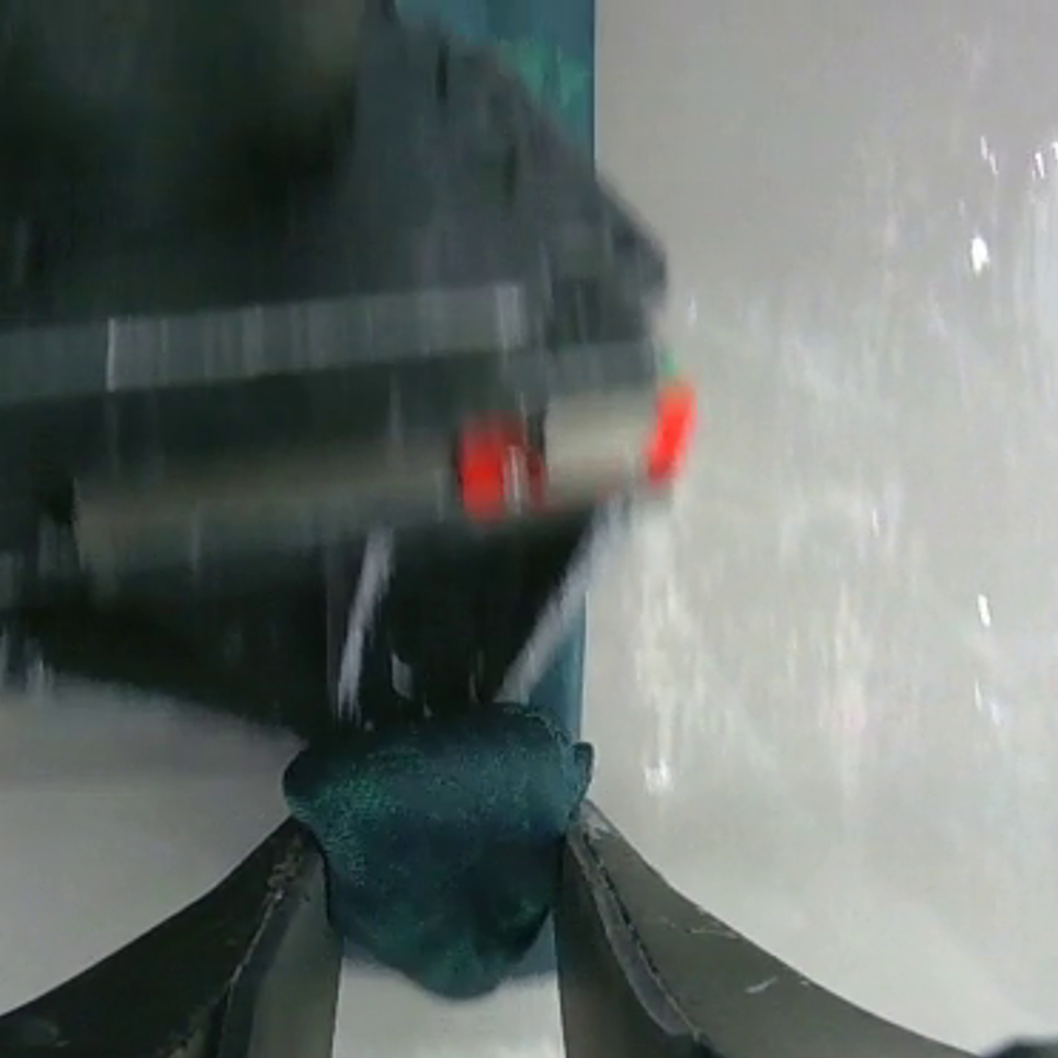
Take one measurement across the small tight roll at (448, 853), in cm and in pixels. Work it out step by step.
Real size ≈ 3.8 cm
Edge pixels: (430, 714), (467, 997)
Apparent size = √((467 − 430)² + (997 − 714)²) = 285 px
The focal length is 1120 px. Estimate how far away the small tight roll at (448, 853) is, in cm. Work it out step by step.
Distance from the camera = focal length × real size / apparent size = 1120 × 3.8 / 285 = 14.9 cm
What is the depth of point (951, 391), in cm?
17.2
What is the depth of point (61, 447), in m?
0.07
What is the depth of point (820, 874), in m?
0.18
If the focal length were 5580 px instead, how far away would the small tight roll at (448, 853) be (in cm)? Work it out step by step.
Distance from the camera = focal length × real size / apparent size = 5580 × 3.8 / 285 = 74.4 cm
